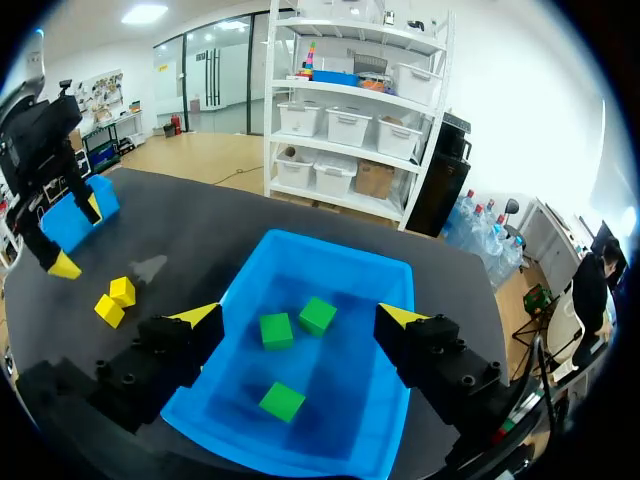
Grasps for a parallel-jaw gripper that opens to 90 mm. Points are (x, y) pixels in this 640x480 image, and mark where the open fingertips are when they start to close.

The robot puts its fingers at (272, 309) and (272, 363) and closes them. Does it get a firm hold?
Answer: No

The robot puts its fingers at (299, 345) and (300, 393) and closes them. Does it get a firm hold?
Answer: No

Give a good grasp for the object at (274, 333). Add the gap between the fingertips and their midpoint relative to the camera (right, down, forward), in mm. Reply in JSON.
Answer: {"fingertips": [[277, 309], [277, 364]], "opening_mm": 66, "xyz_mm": [-32, 110, 207]}

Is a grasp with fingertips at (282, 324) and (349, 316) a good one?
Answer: No

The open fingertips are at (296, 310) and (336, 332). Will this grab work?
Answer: Yes

